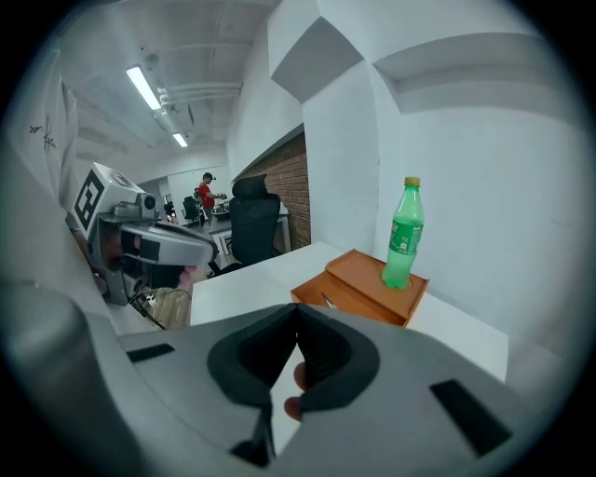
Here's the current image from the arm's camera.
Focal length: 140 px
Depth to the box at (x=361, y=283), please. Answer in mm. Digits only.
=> 309
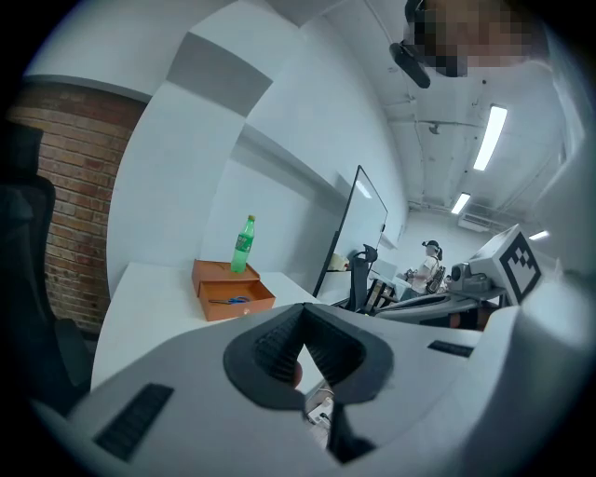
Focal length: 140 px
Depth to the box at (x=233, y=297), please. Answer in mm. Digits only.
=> 461
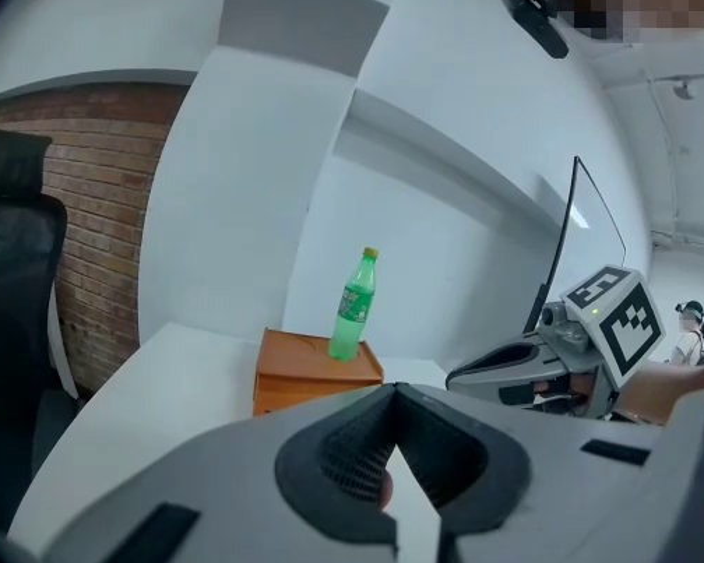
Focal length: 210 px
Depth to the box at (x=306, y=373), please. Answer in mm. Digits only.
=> 358
